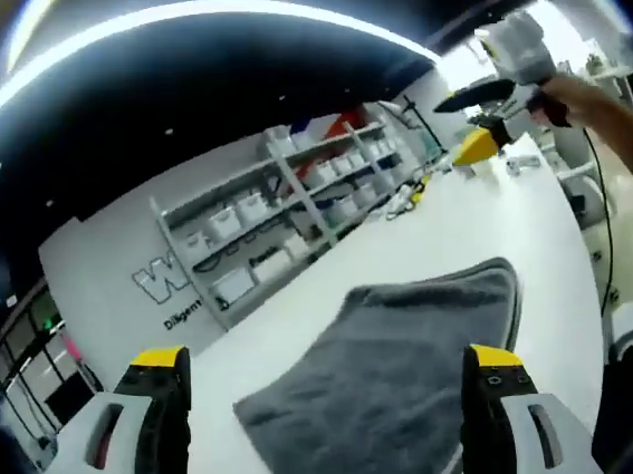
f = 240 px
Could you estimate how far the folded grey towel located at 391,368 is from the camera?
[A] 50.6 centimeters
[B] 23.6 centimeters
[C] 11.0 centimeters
[B]
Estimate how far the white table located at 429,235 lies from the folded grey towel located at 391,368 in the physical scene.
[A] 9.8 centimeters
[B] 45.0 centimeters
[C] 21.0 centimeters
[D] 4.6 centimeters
[B]
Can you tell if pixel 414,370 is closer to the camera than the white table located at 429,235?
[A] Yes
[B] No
[A]
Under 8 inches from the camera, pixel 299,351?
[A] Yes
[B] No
[B]
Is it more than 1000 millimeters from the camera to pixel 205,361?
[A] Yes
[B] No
[B]
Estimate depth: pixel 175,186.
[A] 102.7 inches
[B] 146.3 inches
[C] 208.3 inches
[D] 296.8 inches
[A]
